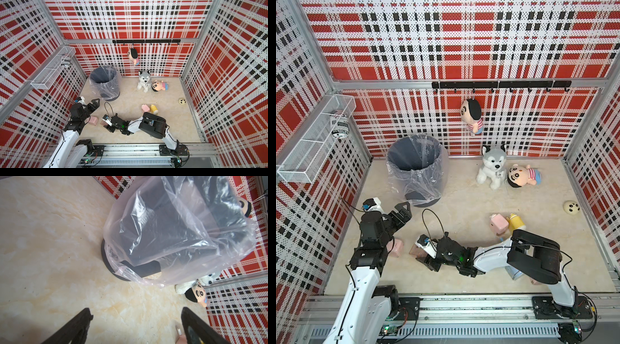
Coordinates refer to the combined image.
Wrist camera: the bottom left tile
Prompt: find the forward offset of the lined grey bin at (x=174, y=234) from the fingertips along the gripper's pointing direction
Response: about 5.5 cm

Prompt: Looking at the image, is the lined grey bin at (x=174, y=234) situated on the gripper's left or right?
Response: right

